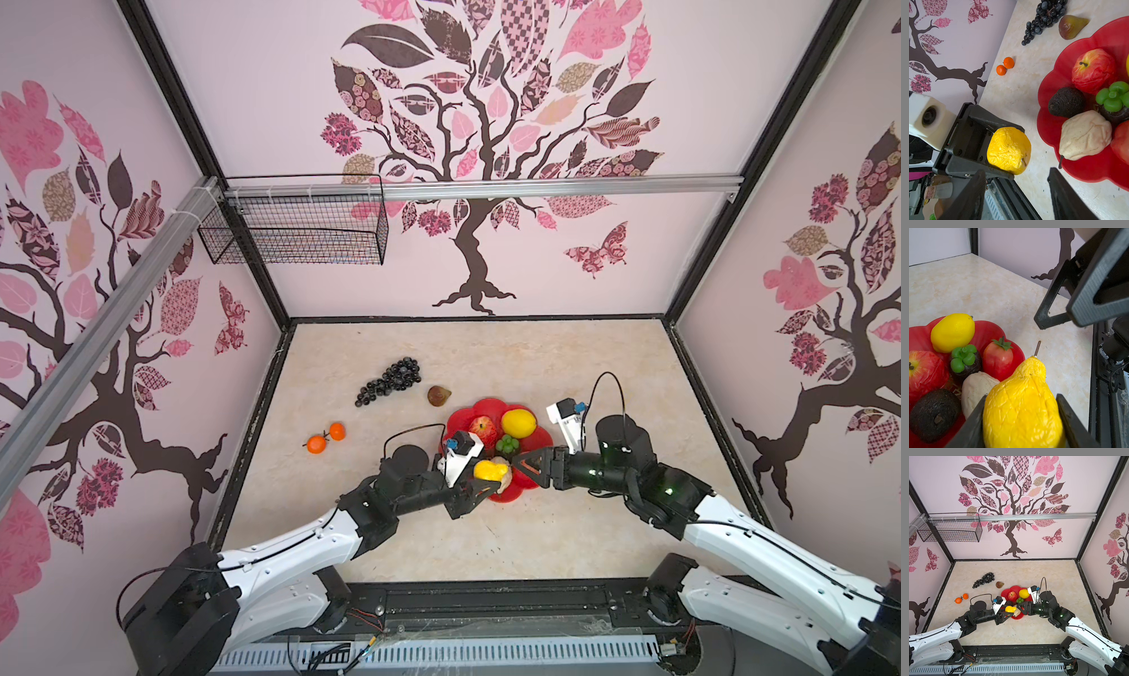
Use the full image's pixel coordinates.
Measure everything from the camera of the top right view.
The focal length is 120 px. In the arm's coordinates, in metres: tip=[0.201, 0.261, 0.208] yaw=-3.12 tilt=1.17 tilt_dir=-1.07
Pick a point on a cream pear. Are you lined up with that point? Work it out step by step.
Cream pear: at (1085, 135)
Going straight down, the gripper lands at: (1090, 177)
Offset right in the image ≈ 0.013 m, ignoring height (the point only appears left of the landing spot because of the viewpoint)
Offset up in the image ≈ 0.053 m
Image right, in the arm's axes = (cos(yaw), sin(yaw)) = (cos(-3.12), sin(-3.12)) = (-1.000, -0.022)
Image up, in the arm's axes = (-sin(yaw), cos(yaw)) = (0.022, -1.000)
Move = offset right × image right + offset up × image up = 0.013 × (-1.000, -0.022) + 0.053 × (0.022, -1.000) = (-0.012, -0.053) m
New position = tip + move = (0.201, 0.261) + (-0.012, -0.053) = (0.189, 0.208) m
Distance to move = √((-0.012)² + (-0.053)²) = 0.054 m
Lined up (within 0.02 m)? 0.054 ≥ 0.02, so no
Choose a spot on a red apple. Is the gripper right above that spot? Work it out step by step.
Red apple: at (1093, 70)
Going straight down, the gripper lands at: (1090, 177)
Offset right in the image ≈ 0.050 m
Offset up in the image ≈ 0.142 m
Image right, in the arm's axes = (cos(yaw), sin(yaw)) = (cos(-3.12), sin(-3.12)) = (-1.000, -0.022)
Image up, in the arm's axes = (-sin(yaw), cos(yaw)) = (0.022, -1.000)
Move = offset right × image right + offset up × image up = 0.050 × (-1.000, -0.022) + 0.142 × (0.022, -1.000) = (-0.047, -0.143) m
New position = tip + move = (0.201, 0.261) + (-0.047, -0.143) = (0.154, 0.118) m
Distance to move = √((-0.047)² + (-0.143)²) = 0.151 m
Lined up (within 0.02 m)? 0.151 ≥ 0.02, so no
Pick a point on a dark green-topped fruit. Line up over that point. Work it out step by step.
Dark green-topped fruit: at (1119, 102)
Going straight down, the gripper lands at: (1090, 177)
Offset right in the image ≈ 0.065 m
Offset up in the image ≈ 0.086 m
Image right, in the arm's axes = (cos(yaw), sin(yaw)) = (cos(-3.12), sin(-3.12)) = (-1.000, -0.022)
Image up, in the arm's axes = (-sin(yaw), cos(yaw)) = (0.022, -1.000)
Move = offset right × image right + offset up × image up = 0.065 × (-1.000, -0.022) + 0.086 × (0.022, -1.000) = (-0.063, -0.087) m
New position = tip + move = (0.201, 0.261) + (-0.063, -0.087) = (0.138, 0.174) m
Distance to move = √((-0.063)² + (-0.087)²) = 0.107 m
Lined up before moving (within 0.02 m)? 0.107 ≥ 0.02, so no
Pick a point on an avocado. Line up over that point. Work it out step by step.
Avocado: at (1066, 104)
Going straight down, the gripper lands at: (1090, 177)
Offset right in the image ≈ -0.005 m
Offset up in the image ≈ 0.109 m
Image right, in the arm's axes = (cos(yaw), sin(yaw)) = (cos(-3.12), sin(-3.12)) = (-1.000, -0.022)
Image up, in the arm's axes = (-sin(yaw), cos(yaw)) = (0.022, -1.000)
Move = offset right × image right + offset up × image up = -0.005 × (-1.000, -0.022) + 0.109 × (0.022, -1.000) = (0.007, -0.109) m
New position = tip + move = (0.201, 0.261) + (0.007, -0.109) = (0.208, 0.152) m
Distance to move = √(0.007² + (-0.109)²) = 0.109 m
Lined up before moving (within 0.02 m)? 0.109 ≥ 0.02, so no
